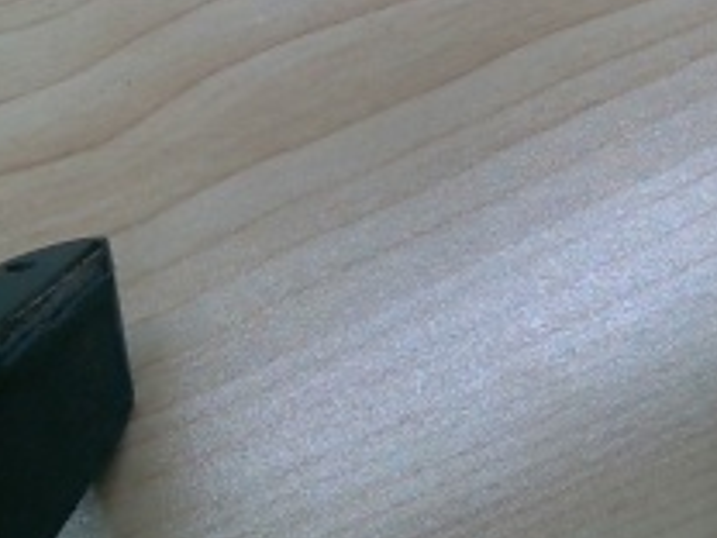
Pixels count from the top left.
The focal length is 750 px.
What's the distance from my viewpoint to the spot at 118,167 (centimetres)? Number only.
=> 11.7
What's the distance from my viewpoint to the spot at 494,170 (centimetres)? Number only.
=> 11.2
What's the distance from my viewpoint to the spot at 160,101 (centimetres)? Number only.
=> 12.1
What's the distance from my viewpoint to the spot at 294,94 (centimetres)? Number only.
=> 12.0
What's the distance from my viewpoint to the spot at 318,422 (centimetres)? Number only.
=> 9.9
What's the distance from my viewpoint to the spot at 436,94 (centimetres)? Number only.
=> 11.8
